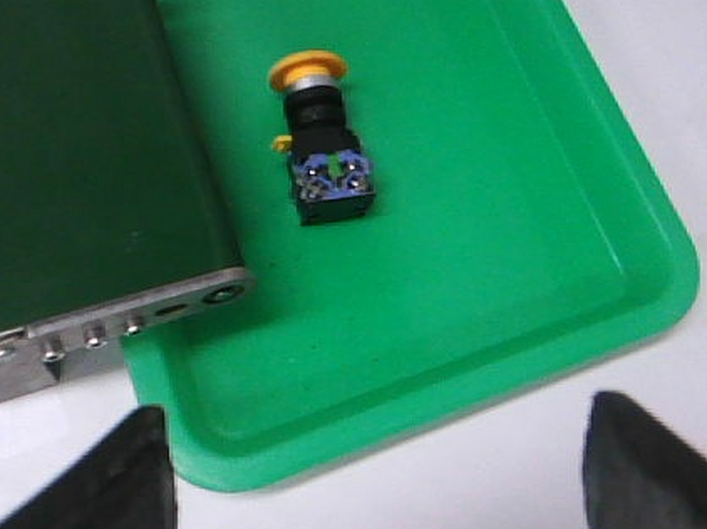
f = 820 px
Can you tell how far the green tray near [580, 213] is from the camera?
Around 42.2 centimetres
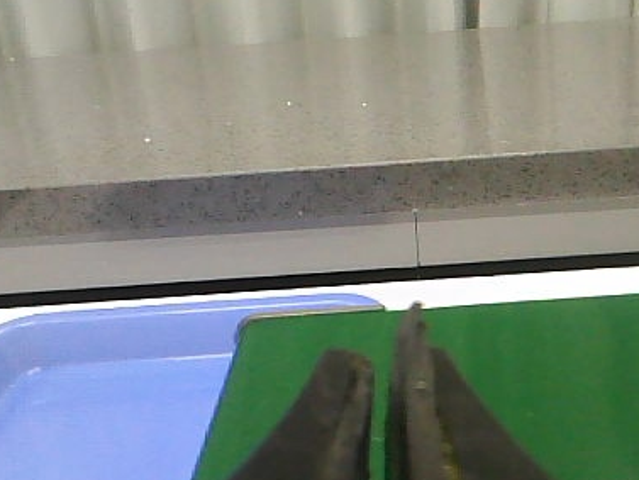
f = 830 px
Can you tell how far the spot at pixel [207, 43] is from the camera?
Around 115.3 centimetres
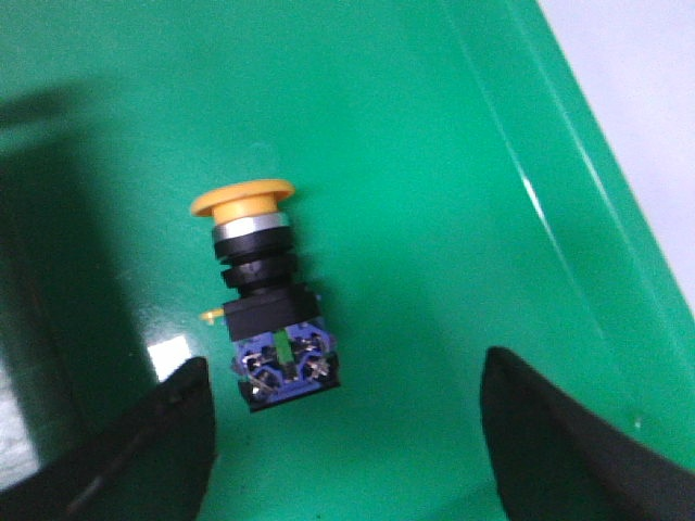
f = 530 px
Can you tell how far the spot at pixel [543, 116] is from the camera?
Around 23.0 centimetres
